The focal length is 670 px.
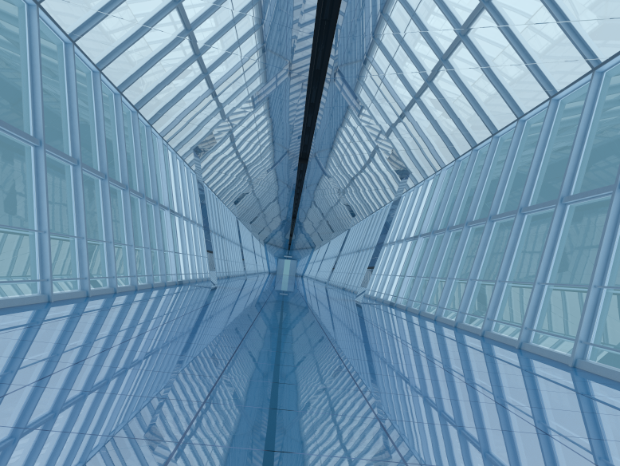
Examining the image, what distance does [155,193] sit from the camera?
20.7 meters

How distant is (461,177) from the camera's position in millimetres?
34958

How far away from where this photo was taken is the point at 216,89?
42.7 feet

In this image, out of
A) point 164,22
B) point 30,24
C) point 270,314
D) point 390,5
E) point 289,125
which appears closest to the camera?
point 390,5

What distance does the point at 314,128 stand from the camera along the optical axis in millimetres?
14749

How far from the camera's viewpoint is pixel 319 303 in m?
19.4

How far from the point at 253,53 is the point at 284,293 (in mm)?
15690

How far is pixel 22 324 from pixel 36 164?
3987 mm

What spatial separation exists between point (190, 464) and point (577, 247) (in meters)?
29.1

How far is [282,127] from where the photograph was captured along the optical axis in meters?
14.7

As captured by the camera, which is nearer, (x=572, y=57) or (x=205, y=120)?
(x=572, y=57)

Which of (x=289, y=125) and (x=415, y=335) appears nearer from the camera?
(x=415, y=335)

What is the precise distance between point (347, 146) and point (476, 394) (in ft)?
37.5

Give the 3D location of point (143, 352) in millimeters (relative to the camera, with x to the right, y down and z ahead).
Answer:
(-1383, 929, 6238)

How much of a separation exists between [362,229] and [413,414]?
38008 mm

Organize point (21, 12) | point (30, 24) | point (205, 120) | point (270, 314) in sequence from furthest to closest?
point (21, 12) > point (205, 120) > point (270, 314) > point (30, 24)

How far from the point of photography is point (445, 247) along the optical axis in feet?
61.9

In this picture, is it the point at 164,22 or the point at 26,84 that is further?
the point at 26,84

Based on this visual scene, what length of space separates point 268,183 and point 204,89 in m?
13.2

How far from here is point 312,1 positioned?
709 centimetres

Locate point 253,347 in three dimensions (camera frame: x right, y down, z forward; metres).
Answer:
(-0.56, 1.08, 7.41)

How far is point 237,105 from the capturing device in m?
13.9

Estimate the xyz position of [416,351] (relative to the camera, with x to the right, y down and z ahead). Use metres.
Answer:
(1.27, 1.34, 8.72)
